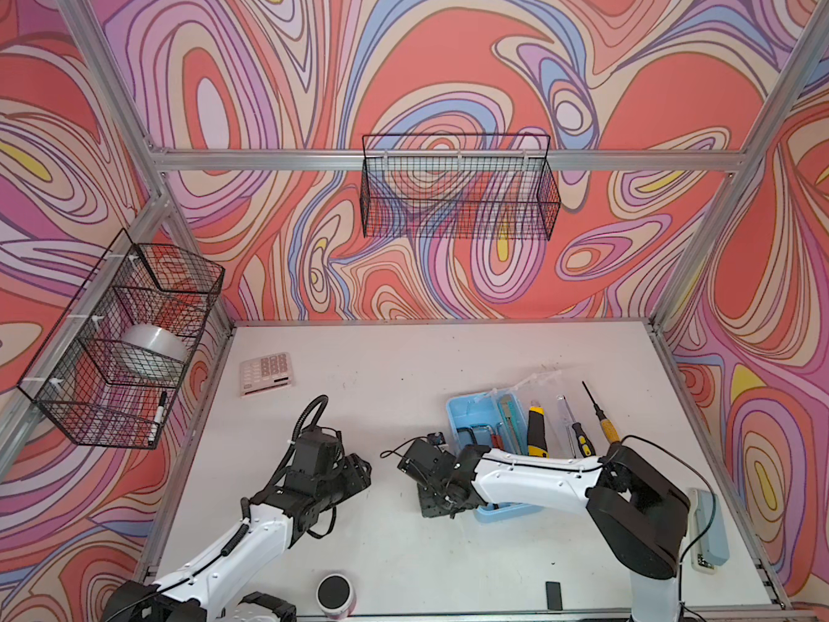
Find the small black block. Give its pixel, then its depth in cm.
(554, 597), 79.5 cm
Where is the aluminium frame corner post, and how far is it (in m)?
(703, 253), 1.089 m
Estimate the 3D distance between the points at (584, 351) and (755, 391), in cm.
37.2
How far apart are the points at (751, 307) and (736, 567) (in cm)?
50.5
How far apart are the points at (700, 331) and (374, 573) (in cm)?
94.1
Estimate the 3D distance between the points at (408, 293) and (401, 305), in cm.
4.3
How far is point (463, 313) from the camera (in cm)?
126.7
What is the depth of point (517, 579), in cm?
82.4
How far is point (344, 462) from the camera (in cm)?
79.0
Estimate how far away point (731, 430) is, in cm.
98.9
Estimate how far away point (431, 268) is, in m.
1.16
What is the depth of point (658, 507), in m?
0.51
